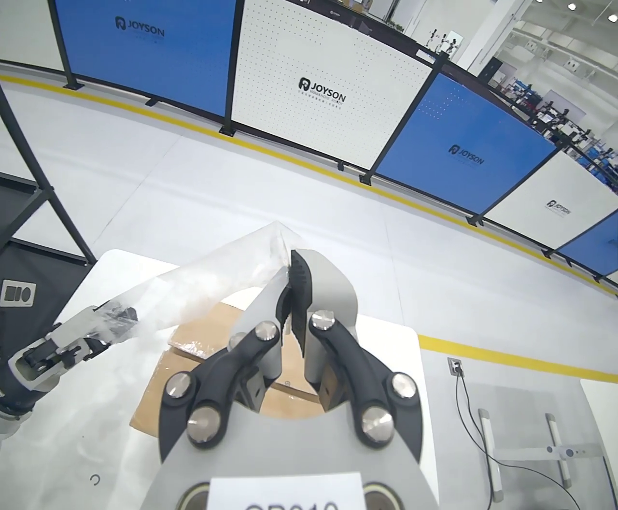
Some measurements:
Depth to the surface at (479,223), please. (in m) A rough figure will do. 2.73 m, roughly.
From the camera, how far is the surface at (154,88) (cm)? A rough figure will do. Its depth is about 196 cm.
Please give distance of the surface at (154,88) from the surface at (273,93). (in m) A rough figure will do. It's about 1.07 m.
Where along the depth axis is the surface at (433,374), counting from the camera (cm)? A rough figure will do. The depth is 142 cm.
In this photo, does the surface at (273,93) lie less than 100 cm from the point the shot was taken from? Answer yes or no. No
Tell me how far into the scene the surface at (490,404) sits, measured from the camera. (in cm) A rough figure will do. Estimated at 142 cm.
